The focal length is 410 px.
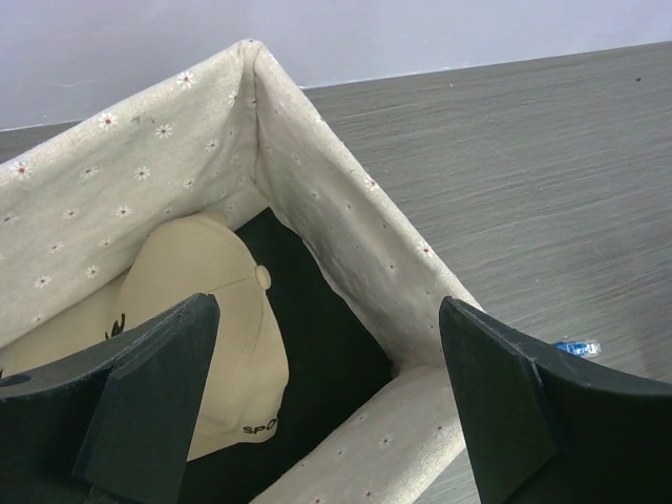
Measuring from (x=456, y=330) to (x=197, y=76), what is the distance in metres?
0.19

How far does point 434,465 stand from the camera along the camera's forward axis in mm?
208

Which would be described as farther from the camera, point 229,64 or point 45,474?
point 229,64

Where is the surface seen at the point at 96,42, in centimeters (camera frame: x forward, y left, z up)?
(32.1, 19.0, 16.7)

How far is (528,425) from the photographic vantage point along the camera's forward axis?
0.08 meters

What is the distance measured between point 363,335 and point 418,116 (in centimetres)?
25.9

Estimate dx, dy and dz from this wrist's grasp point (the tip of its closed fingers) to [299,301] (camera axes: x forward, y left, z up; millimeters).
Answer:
(212, 29, -23)

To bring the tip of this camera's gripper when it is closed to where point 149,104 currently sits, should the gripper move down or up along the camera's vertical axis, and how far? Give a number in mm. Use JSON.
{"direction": "up", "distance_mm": 95}

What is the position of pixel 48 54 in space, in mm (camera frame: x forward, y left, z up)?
(319, 226, 157)

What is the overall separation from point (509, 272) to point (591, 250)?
11.0 cm

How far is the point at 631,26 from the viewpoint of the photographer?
505 millimetres

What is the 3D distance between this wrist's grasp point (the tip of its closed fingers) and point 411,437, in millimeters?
120

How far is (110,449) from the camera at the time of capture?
0.08 m

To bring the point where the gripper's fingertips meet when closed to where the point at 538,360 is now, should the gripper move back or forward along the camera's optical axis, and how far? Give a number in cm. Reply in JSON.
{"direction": "back", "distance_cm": 6.3}

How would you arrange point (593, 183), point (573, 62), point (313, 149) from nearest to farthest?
1. point (313, 149)
2. point (593, 183)
3. point (573, 62)

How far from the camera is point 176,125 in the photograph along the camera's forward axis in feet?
0.75

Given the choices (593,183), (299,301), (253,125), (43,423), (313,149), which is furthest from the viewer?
(593,183)

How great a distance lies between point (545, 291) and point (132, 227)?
399 mm

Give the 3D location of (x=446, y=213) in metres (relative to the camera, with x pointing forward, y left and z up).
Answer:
(0.441, -0.117, 0.043)

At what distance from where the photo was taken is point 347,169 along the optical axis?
0.789ft

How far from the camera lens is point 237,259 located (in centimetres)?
26.5

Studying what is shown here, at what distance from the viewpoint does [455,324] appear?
0.429 feet

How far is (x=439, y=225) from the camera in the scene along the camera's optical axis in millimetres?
435

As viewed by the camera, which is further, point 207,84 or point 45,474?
point 207,84

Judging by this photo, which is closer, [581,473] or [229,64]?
[581,473]

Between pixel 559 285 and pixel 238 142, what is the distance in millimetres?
362

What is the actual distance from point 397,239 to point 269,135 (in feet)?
0.38
